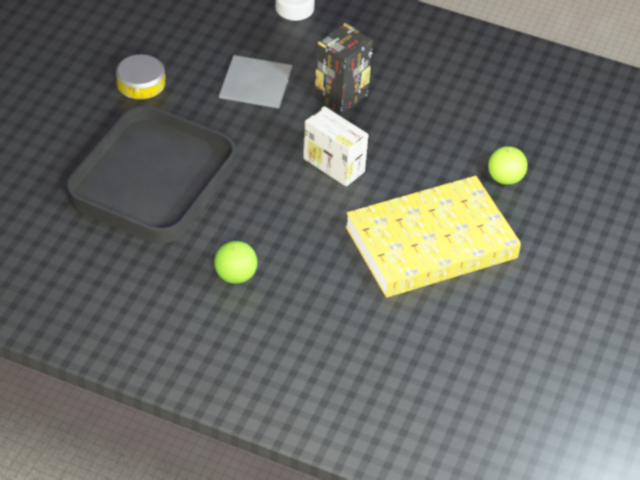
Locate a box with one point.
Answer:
(335, 146)

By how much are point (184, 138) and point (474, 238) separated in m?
0.54

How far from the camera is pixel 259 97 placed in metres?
2.86

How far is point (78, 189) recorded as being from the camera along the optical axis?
106.32 inches

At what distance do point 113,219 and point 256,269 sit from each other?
0.25m

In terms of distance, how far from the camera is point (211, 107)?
9.346 feet

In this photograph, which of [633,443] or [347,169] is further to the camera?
[347,169]

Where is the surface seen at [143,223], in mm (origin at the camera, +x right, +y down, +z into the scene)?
(-284, -27, 2619)

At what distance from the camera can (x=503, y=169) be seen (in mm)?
2714

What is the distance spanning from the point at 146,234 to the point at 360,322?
14.93 inches

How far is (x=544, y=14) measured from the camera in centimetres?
445.2

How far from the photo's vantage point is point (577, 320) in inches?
100.89

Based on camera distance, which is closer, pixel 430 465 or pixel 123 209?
pixel 430 465

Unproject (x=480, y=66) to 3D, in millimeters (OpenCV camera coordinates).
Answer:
(291, -314, 2950)

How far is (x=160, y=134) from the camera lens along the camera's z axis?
9.168 ft

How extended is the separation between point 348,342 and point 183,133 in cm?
52.4

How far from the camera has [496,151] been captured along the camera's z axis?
2.73 meters

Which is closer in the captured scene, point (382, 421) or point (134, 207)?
point (382, 421)
